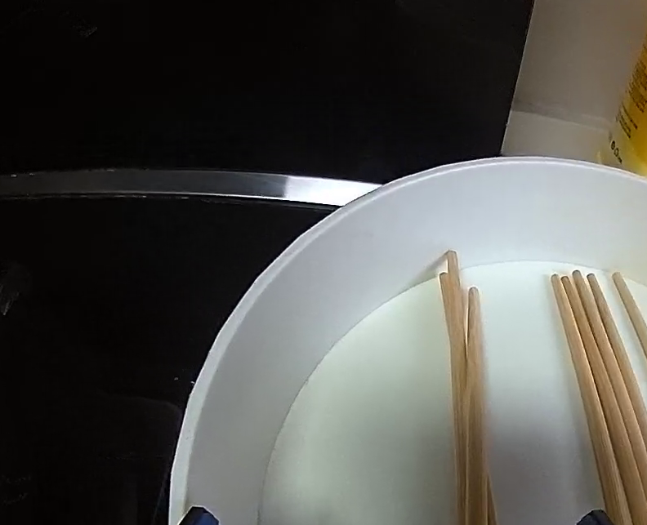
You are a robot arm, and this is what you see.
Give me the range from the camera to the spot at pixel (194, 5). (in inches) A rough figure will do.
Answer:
9
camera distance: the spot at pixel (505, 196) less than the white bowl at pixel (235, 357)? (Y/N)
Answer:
N
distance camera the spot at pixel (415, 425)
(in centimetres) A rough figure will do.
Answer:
18
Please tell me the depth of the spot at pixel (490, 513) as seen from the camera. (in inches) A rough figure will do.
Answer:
6
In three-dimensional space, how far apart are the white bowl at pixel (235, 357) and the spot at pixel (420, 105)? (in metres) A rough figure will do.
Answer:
0.17
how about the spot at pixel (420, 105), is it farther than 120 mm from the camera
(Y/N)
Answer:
Y
